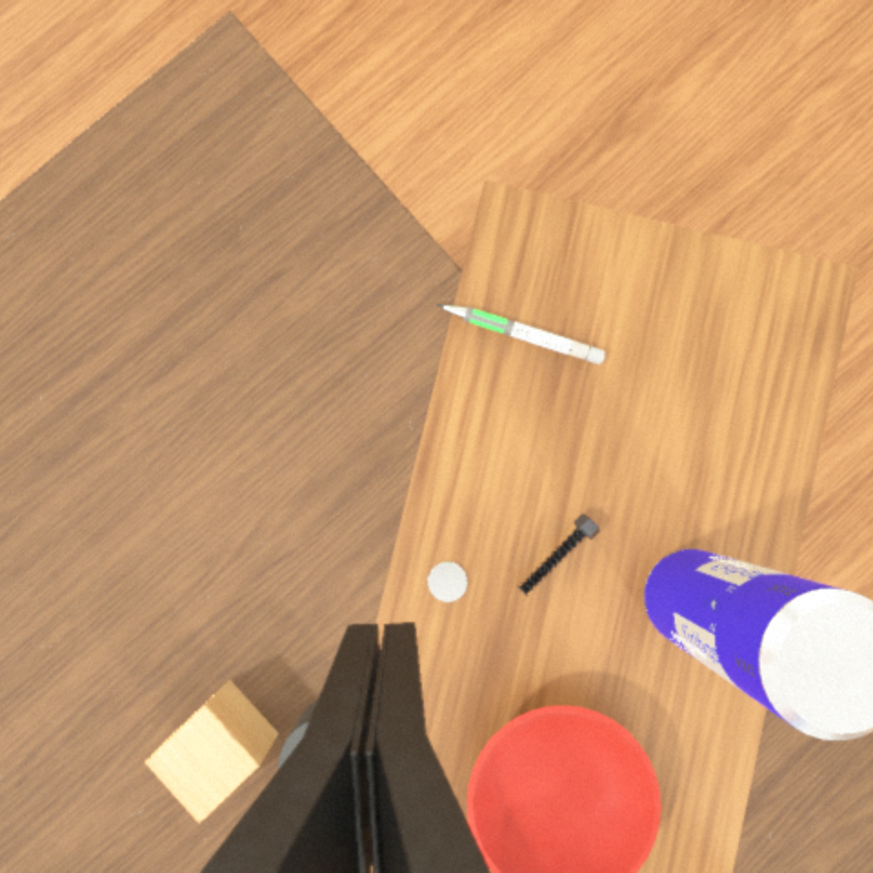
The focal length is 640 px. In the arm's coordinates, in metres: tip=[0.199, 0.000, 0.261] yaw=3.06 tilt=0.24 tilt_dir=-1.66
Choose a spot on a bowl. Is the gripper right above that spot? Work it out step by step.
Bowl: at (564, 795)
Going straight down, the gripper lands at: (417, 539)
Gap right in the image ≈ 0.076 m
Gap up in the image ≈ -0.140 m
Image right, in the arm's axes = (cos(yaw), sin(yaw)) = (cos(3.06), sin(3.06)) = (-0.997, 0.082)
Image up, in the arm's axes = (-sin(yaw), cos(yaw)) = (-0.082, -0.997)
Move = gap right × image right + gap up × image up = 0.076 × (-0.997, 0.082) + (-0.140) × (-0.082, -0.997) = (-0.064, 0.146) m
Goal = tip + move = (0.199, 0.000) + (-0.064, 0.146) = (0.135, 0.146) m
Distance to move = √((-0.064)² + 0.146²) = 0.159 m
Lined up (within 0.02 m)? 0.159 ≥ 0.02, so no
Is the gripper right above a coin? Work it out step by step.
Coin: at (448, 581)
Going straight down, the gripper lands at: (417, 539)
Gap right in the image ≈ 0.016 m
Gap up in the image ≈ -0.023 m
Image right, in the arm's axes = (cos(yaw), sin(yaw)) = (cos(3.06), sin(3.06)) = (-0.997, 0.082)
Image up, in the arm's axes = (-sin(yaw), cos(yaw)) = (-0.082, -0.997)
Move = gap right × image right + gap up × image up = 0.016 × (-0.997, 0.082) + (-0.023) × (-0.082, -0.997) = (-0.014, 0.024) m
Goal = tip + move = (0.199, 0.000) + (-0.014, 0.024) = (0.185, 0.024) m
Distance to move = √((-0.014)² + 0.024²) = 0.028 m
Lined up (within 0.02 m)? 0.028 ≥ 0.02, so no
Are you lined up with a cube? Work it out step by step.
Cube: at (213, 752)
Going straight down, the gripper lands at: (417, 539)
Gap right in the image ≈ -0.103 m
Gap up in the image ≈ -0.097 m
Image right, in the arm's axes = (cos(yaw), sin(yaw)) = (cos(3.06), sin(3.06)) = (-0.997, 0.082)
Image up, in the arm's axes = (-sin(yaw), cos(yaw)) = (-0.082, -0.997)
Move = gap right × image right + gap up × image up = -0.103 × (-0.997, 0.082) + (-0.097) × (-0.082, -0.997) = (0.111, 0.088) m
Goal = tip + move = (0.199, 0.000) + (0.111, 0.088) = (0.310, 0.088) m
Distance to move = √(0.111² + 0.088²) = 0.142 m
Lined up (within 0.02 m)? 0.142 ≥ 0.02, so no
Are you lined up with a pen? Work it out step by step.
Pen: at (526, 333)
Going straight down, the gripper lands at: (417, 539)
Gap right in the image ≈ 0.065 m
Gap up in the image ≈ 0.114 m
Image right, in the arm's axes = (cos(yaw), sin(yaw)) = (cos(3.06), sin(3.06)) = (-0.997, 0.082)
Image up, in the arm's axes = (-sin(yaw), cos(yaw)) = (-0.082, -0.997)
Move = gap right × image right + gap up × image up = 0.065 × (-0.997, 0.082) + 0.114 × (-0.082, -0.997) = (-0.074, -0.108) m
Goal = tip + move = (0.199, 0.000) + (-0.074, -0.108) = (0.125, -0.108) m
Distance to move = √((-0.074)² + (-0.108)²) = 0.131 m
Lined up (within 0.02 m)? 0.131 ≥ 0.02, so no
